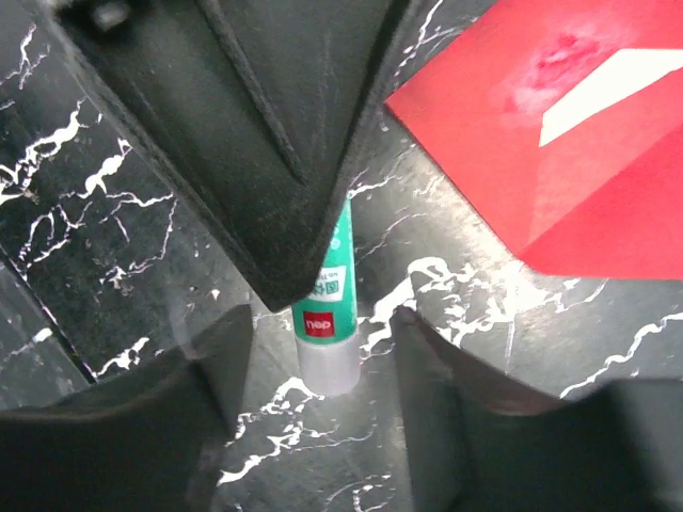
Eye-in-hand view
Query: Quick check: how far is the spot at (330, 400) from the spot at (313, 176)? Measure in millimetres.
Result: about 199 mm
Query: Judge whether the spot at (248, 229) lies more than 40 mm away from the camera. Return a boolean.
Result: true
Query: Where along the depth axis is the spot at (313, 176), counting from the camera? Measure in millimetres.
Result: about 99 mm
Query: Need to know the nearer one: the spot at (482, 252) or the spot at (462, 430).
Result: the spot at (462, 430)
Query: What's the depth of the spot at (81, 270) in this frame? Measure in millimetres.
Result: about 281 mm
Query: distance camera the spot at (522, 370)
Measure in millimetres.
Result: about 256 mm
